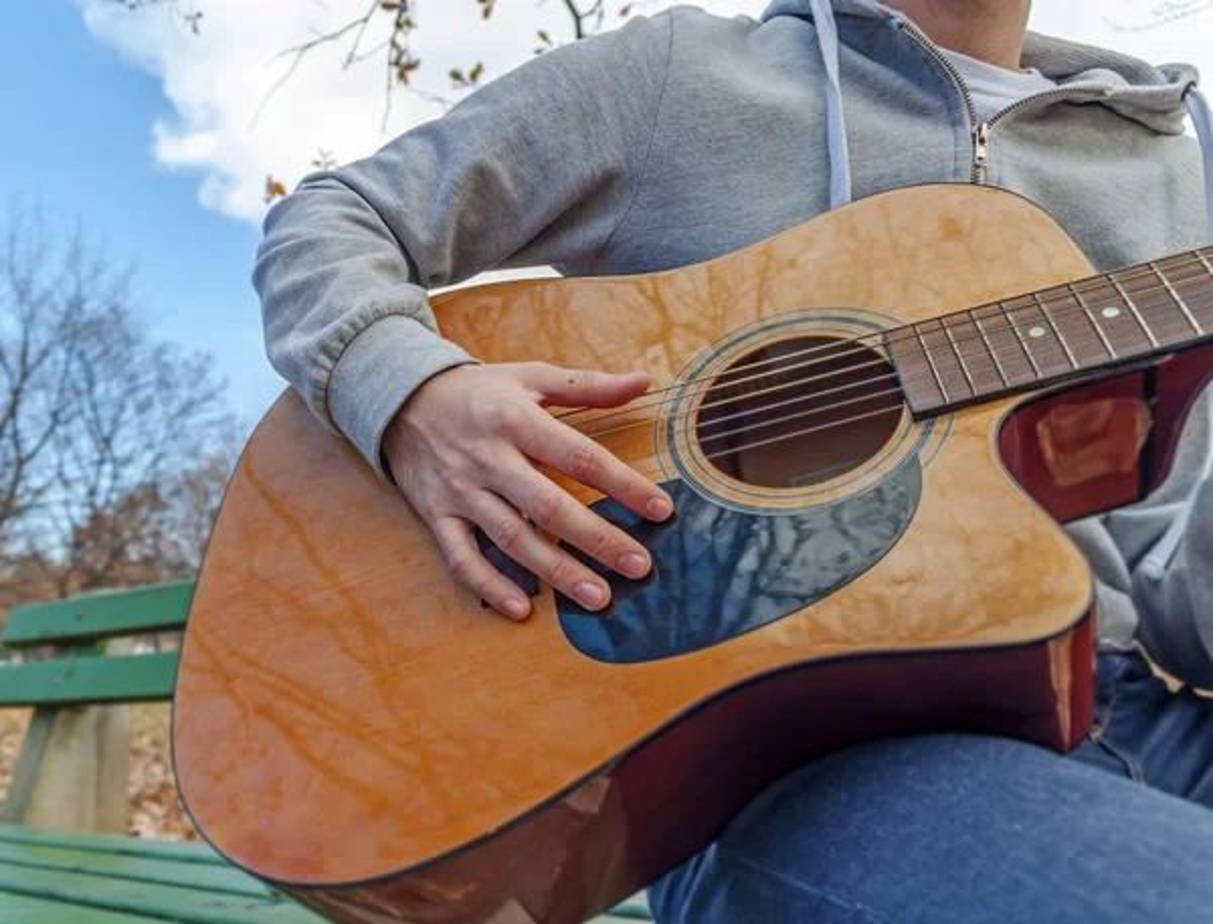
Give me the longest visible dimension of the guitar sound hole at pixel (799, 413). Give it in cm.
10.0 centimeters
